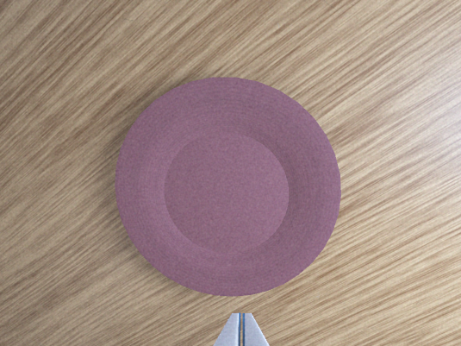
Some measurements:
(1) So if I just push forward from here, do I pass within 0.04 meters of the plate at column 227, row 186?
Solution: Yep.
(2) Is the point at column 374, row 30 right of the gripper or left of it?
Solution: Right.
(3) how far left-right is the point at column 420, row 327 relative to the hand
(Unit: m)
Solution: 0.213 meters right.
